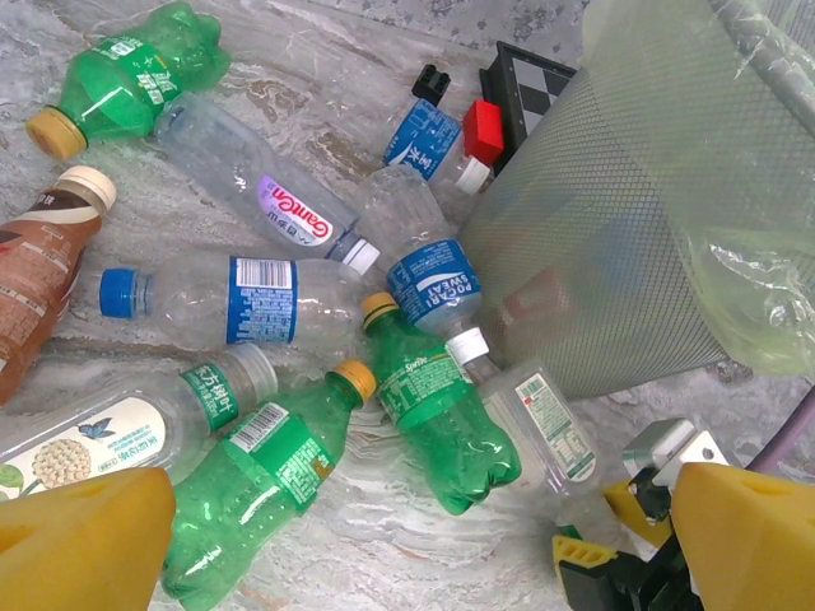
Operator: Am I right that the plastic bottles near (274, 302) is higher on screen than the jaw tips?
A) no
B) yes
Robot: B
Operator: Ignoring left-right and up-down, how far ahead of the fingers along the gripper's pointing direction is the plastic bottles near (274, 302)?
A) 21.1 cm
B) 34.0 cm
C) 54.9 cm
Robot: A
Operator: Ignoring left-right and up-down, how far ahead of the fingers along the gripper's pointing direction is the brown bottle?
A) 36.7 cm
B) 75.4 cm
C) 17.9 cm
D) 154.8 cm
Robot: C
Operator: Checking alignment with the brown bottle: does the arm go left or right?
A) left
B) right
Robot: A
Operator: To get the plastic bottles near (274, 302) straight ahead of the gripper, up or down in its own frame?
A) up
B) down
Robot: B
